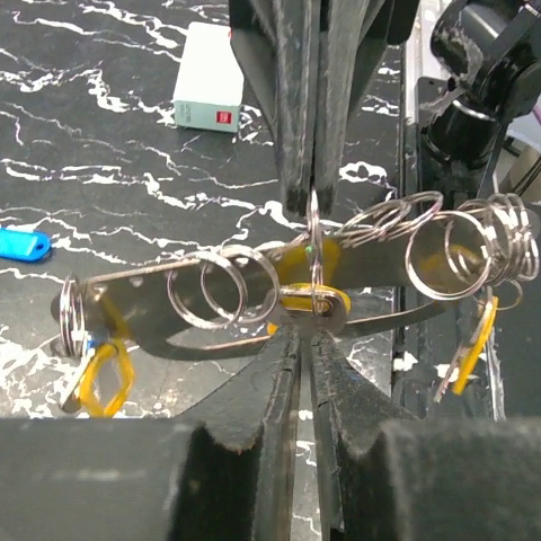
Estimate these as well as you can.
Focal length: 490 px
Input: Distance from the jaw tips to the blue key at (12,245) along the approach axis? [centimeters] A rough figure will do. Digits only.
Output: 15
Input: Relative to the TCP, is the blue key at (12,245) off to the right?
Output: No
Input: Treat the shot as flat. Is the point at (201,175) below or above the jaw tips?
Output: Above
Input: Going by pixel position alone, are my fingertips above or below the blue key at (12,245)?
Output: Below
